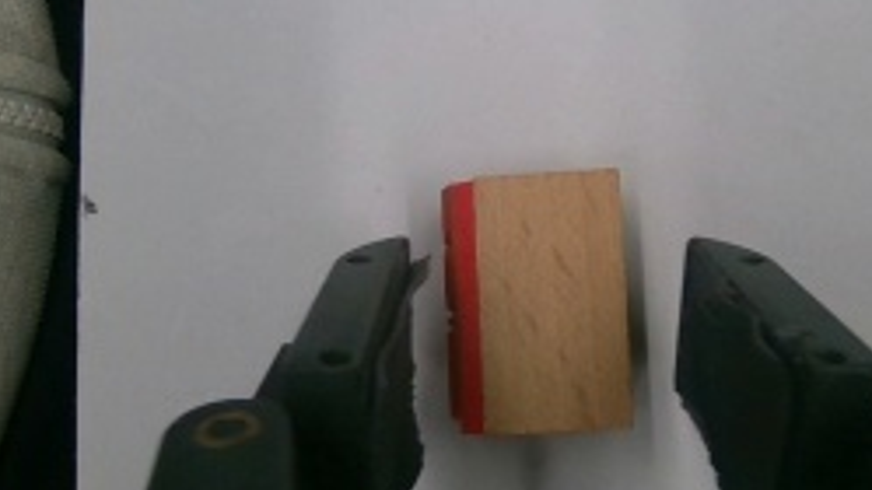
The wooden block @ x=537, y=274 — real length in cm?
3.4
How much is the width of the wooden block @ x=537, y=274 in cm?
2.3
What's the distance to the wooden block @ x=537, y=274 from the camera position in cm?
10.3
